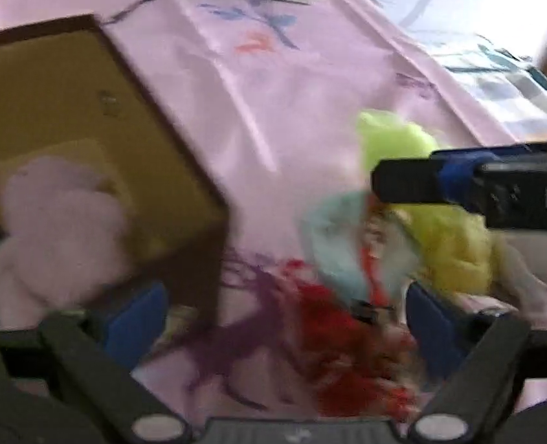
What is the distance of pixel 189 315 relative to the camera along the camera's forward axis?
251 mm

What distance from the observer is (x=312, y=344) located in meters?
0.283

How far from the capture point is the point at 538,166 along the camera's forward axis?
0.117 metres

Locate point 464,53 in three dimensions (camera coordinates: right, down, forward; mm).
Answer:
(395, -344, 898)

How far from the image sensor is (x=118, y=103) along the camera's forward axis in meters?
0.308

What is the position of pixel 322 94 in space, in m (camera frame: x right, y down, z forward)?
(0.050, -0.129, 0.478)

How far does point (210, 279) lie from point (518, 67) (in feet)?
2.910

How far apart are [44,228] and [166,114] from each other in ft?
0.294

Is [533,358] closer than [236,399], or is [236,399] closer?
[533,358]

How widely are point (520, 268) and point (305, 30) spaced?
0.392 m

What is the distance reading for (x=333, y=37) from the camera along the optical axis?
568 mm

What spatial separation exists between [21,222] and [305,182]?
0.222 m

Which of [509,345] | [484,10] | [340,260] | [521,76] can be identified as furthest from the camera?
[484,10]

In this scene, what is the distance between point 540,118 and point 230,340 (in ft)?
2.333

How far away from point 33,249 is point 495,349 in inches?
8.83

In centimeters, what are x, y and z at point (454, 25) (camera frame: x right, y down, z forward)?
(42.4, -45.7, 100.9)

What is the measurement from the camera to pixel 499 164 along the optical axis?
12.9cm

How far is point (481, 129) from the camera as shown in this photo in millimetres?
498

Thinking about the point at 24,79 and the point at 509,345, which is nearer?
the point at 509,345

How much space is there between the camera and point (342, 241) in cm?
34.6

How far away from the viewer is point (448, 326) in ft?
0.353

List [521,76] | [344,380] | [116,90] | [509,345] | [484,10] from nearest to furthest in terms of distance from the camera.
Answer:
1. [509,345]
2. [344,380]
3. [116,90]
4. [521,76]
5. [484,10]

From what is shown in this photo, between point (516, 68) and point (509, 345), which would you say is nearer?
point (509, 345)
